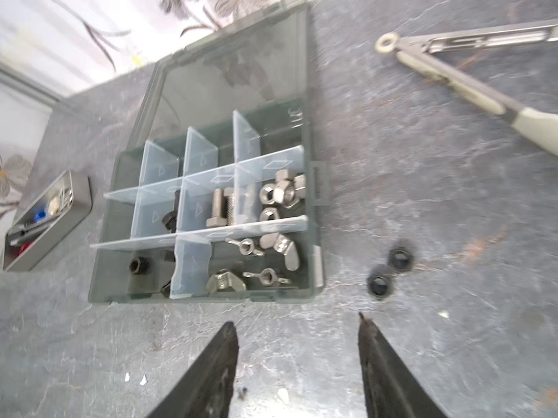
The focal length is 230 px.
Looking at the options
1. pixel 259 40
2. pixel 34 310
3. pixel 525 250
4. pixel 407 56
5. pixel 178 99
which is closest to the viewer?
pixel 525 250

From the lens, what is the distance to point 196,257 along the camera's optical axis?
28.1 centimetres

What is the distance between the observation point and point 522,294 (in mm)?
171

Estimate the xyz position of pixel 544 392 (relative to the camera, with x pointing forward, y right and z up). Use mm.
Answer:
(155, 186, -121)

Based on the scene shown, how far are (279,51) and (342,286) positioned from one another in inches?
12.40

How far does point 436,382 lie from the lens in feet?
0.60

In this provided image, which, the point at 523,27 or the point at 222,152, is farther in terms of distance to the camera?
the point at 222,152

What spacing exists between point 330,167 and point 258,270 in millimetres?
136

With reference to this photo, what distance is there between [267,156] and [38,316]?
1.629 ft

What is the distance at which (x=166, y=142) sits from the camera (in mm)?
330

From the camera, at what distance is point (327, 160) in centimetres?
26.8

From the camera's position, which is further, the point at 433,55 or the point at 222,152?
the point at 222,152

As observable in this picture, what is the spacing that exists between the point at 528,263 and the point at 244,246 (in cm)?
25.4

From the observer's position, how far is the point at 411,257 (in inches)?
8.05

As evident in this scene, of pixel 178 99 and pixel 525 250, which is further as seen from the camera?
pixel 178 99

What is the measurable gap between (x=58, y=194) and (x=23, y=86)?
0.33m

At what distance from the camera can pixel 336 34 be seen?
0.30m

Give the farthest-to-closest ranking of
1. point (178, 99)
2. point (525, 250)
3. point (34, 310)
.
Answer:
1. point (34, 310)
2. point (178, 99)
3. point (525, 250)

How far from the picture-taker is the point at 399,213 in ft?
0.73

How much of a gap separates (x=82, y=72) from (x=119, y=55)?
0.416ft

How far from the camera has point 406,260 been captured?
0.21m

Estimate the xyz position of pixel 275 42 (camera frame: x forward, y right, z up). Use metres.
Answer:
(0.349, -0.004, 0.235)

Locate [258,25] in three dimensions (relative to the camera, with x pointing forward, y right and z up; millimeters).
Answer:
(368, -30, 271)
